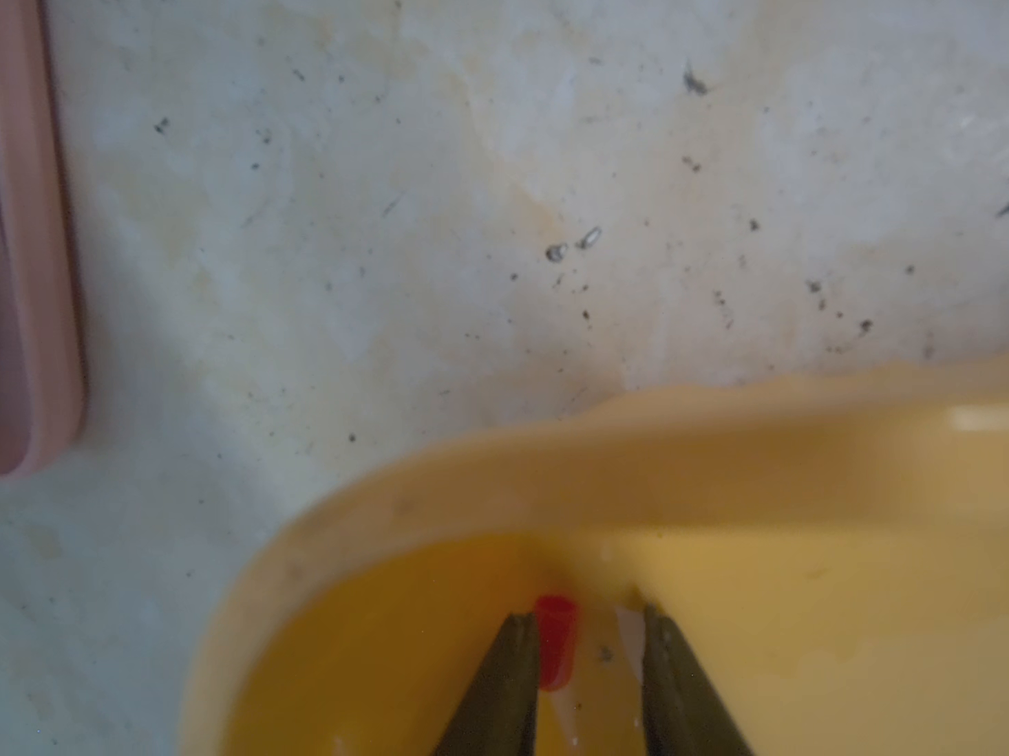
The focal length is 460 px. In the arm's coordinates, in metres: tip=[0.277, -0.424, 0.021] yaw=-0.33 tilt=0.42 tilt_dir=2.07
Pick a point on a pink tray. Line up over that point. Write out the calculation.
Pink tray: at (42, 217)
Going straight down, the gripper lands at: (585, 603)
Gap right in the image ≈ -0.146 m
Gap up in the image ≈ 0.081 m
Image right, in the arm's axes = (cos(yaw), sin(yaw)) = (cos(-0.33), sin(-0.33)) = (0.946, -0.324)
Image up, in the arm's axes = (-sin(yaw), cos(yaw)) = (0.324, 0.946)
Move = gap right * image right + gap up * image up = -0.146 * (0.946, -0.324) + 0.081 * (0.324, 0.946) = (-0.112, 0.124) m
Target = tip + move = (0.277, -0.424) + (-0.112, 0.124) = (0.165, -0.300) m
Distance to move = sqrt((-0.112)^2 + 0.124^2) = 0.167 m
Lined up already (within 0.02 m)? 0.167 >= 0.02, so no
